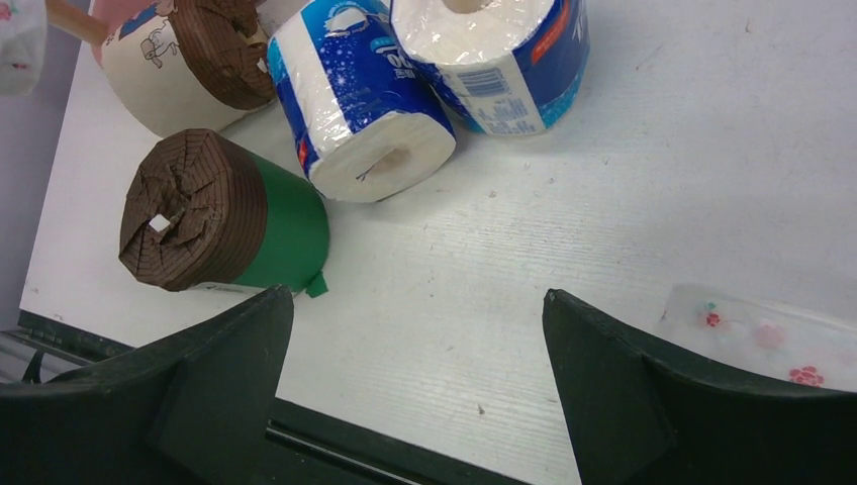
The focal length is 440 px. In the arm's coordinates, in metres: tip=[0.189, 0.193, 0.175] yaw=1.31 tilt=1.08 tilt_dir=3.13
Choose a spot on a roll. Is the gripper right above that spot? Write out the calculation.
Roll: at (498, 51)
Spot straight below the gripper: (525, 302)
Gap right in the picture ≈ 0.014 m, ignoring height (the point only appears left of the landing spot because of the viewpoint)
Gap up in the picture ≈ 0.126 m
Picture right, in the arm's axes = (cos(yaw), sin(yaw)) = (cos(1.31), sin(1.31)) = (0.258, 0.966)
Picture up, in the arm's axes = (-sin(yaw), cos(yaw)) = (-0.966, 0.258)
Move = gap right · picture right + gap up · picture up = 0.014 · (0.258, 0.966) + 0.126 · (-0.966, 0.258) = (-0.118, 0.046) m
New position = tip + move = (0.189, 0.193) + (-0.118, 0.046) = (0.071, 0.239) m
Distance to move = √((-0.118)² + 0.046²) = 0.127 m
Lined up (within 0.02 m)? 0.127 ≥ 0.02, so no
